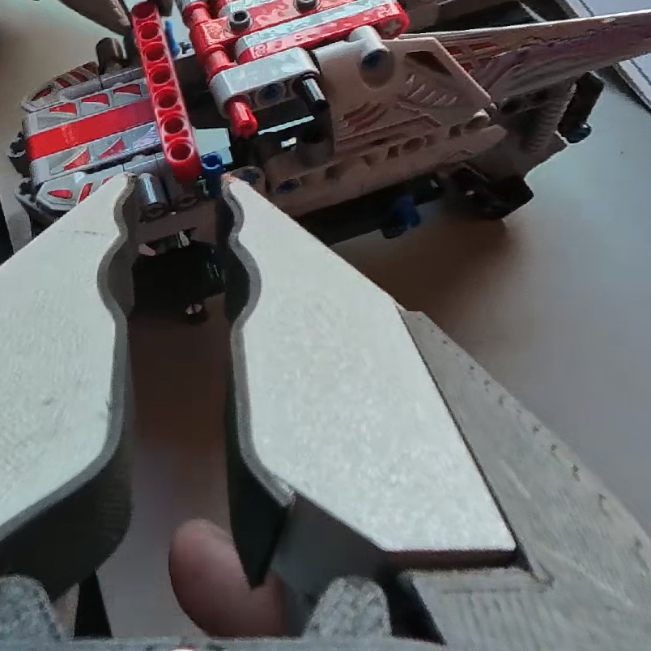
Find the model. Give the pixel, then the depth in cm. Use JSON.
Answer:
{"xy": [329, 90], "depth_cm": 14.4}

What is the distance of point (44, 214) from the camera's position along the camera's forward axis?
0.486ft

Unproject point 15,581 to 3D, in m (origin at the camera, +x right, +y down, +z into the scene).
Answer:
(-0.029, 0.023, 0.058)

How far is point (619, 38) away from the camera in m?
0.18

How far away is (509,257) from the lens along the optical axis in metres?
0.23

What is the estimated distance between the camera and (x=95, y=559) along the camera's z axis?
0.08m

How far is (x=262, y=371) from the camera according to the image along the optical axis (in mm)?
86

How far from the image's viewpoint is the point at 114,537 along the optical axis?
78 millimetres

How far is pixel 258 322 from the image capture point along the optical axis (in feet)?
0.31

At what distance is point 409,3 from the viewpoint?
176 mm

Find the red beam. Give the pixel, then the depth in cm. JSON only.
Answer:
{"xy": [165, 94], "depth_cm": 14.3}
